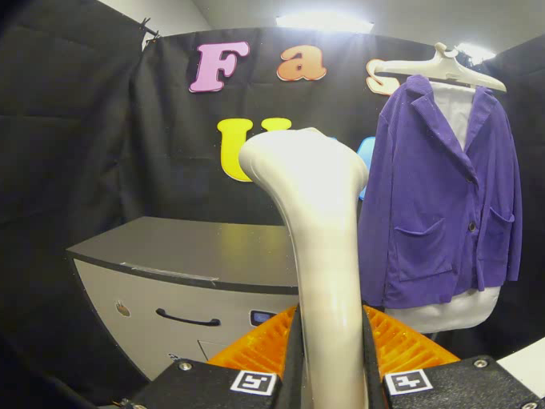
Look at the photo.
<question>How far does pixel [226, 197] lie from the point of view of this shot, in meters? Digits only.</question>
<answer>1.185</answer>
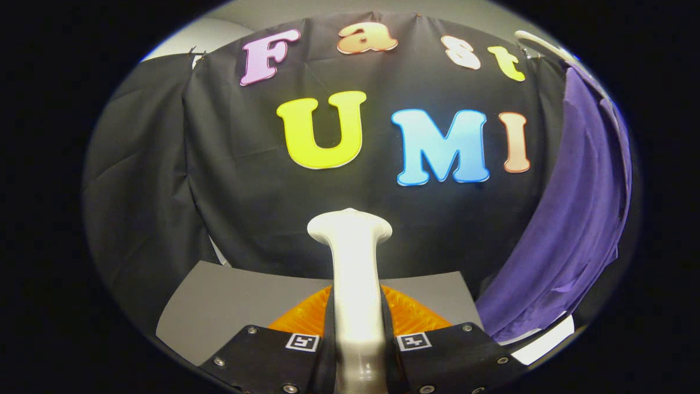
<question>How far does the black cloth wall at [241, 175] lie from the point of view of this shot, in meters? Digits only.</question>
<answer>0.694</answer>
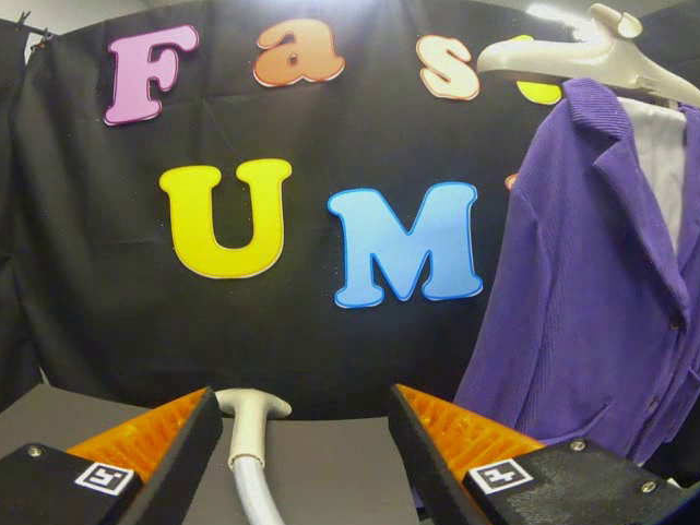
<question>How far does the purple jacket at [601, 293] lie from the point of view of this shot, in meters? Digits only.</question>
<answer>0.288</answer>
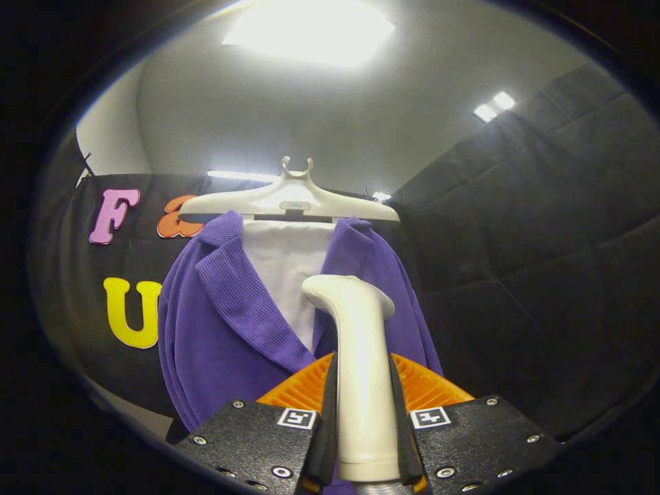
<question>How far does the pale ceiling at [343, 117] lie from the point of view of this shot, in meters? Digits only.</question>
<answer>2.051</answer>
